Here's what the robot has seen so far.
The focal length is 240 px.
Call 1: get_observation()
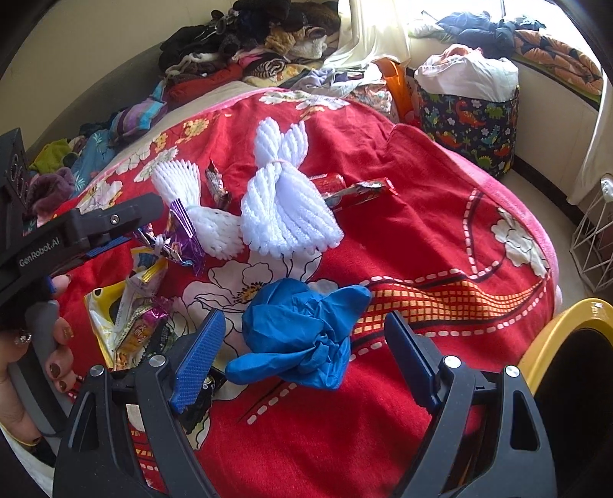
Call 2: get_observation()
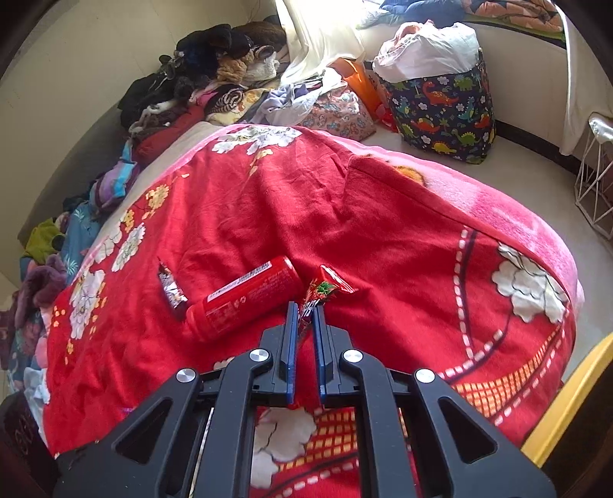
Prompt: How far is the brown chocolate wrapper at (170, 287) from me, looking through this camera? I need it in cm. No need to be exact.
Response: 20

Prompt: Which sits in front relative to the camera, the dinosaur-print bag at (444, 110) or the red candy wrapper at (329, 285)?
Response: red candy wrapper

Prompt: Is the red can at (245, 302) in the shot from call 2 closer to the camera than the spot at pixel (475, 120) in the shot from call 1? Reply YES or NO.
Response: YES

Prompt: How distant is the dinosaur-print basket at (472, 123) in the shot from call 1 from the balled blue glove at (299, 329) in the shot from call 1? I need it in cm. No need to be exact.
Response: 104

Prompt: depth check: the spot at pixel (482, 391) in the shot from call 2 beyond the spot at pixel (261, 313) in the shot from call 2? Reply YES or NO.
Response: NO

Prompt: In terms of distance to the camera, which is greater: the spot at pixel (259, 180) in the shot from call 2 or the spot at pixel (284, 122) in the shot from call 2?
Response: spot at pixel (284, 122) in the shot from call 2

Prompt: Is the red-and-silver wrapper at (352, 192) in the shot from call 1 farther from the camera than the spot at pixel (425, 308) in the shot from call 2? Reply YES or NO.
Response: YES

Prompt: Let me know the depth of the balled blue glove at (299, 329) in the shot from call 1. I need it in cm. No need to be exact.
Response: 11

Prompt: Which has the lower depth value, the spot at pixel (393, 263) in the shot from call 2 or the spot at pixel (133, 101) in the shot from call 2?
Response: spot at pixel (393, 263) in the shot from call 2

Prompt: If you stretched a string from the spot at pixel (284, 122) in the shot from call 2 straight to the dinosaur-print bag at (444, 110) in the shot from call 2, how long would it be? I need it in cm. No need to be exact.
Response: 77

